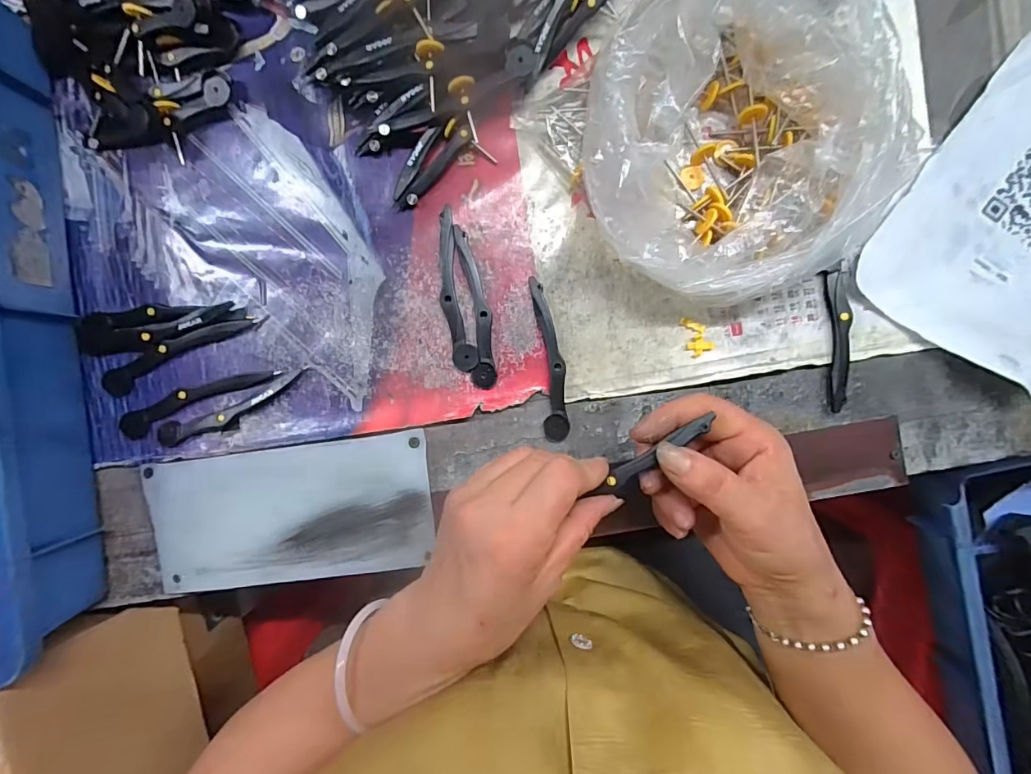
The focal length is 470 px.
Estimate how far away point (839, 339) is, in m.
0.317
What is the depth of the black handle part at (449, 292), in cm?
32.8
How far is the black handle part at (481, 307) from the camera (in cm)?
32.8
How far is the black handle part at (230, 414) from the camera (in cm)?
33.2
